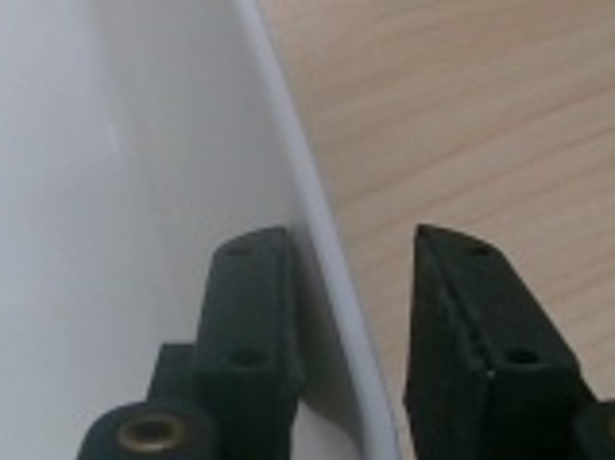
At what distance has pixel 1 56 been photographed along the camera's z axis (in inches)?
9.28

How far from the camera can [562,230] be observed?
0.727ft

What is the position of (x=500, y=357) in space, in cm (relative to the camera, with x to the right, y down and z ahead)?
(1.8, 1.2, 7.7)

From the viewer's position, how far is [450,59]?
0.255 m

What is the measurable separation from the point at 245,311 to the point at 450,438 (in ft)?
0.081

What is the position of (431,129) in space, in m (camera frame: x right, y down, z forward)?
(0.034, -0.028, 0.238)

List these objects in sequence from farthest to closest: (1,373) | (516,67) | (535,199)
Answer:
(516,67) → (535,199) → (1,373)

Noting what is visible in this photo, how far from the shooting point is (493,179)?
0.230 meters

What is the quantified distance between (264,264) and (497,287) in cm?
2.6

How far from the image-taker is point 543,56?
0.260 metres

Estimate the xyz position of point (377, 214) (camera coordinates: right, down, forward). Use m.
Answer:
(0.018, -0.004, 0.219)

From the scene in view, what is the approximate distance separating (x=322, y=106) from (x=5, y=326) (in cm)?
10.5

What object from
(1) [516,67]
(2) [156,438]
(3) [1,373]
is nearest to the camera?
(2) [156,438]

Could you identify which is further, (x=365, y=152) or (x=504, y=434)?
(x=365, y=152)

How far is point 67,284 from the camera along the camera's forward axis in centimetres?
20.4

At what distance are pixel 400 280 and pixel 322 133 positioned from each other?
0.165 ft

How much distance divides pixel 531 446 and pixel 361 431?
0.020m

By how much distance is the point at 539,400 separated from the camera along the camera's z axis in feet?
0.249

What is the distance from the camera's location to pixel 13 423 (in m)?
0.186

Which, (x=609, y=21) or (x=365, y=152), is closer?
(x=365, y=152)

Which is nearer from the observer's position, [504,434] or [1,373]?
[504,434]

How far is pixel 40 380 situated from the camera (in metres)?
0.192

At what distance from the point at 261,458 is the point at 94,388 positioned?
0.409 ft
